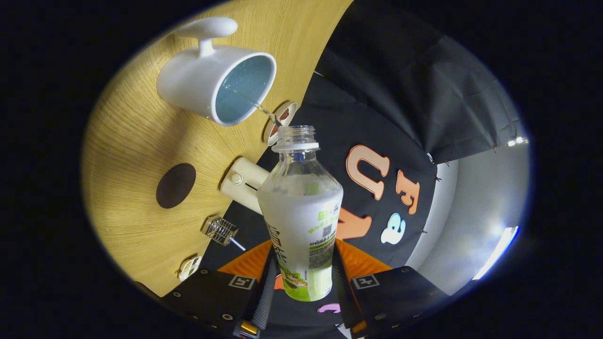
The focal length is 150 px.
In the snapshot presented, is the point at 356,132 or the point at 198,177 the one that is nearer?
the point at 198,177

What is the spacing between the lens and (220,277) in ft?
0.203

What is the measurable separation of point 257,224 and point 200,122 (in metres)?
0.535

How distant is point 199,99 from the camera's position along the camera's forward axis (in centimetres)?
5.2

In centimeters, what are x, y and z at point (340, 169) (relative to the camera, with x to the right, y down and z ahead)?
(17.6, -3.5, 75.1)

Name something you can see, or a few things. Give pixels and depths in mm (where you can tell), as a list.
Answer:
- wooden table [136, 141]
- dark round coaster [175, 185]: 170 mm
- white mug [214, 80]: 46 mm
- clear plastic bottle [301, 212]
- small round dish [284, 120]

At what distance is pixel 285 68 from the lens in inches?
12.06

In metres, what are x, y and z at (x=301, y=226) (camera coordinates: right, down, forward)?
(-0.002, 0.034, 0.085)

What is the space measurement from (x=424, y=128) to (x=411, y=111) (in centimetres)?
20.6

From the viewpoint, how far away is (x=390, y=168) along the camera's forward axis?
0.856m

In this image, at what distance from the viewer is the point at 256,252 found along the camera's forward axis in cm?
10.9

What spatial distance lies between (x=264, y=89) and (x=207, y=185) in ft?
0.925

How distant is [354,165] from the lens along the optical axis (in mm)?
782

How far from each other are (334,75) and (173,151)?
957 millimetres

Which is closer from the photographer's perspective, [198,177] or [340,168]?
[198,177]

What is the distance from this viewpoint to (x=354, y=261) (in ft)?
0.303

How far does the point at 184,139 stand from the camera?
14.6 centimetres

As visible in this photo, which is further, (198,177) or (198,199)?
(198,199)
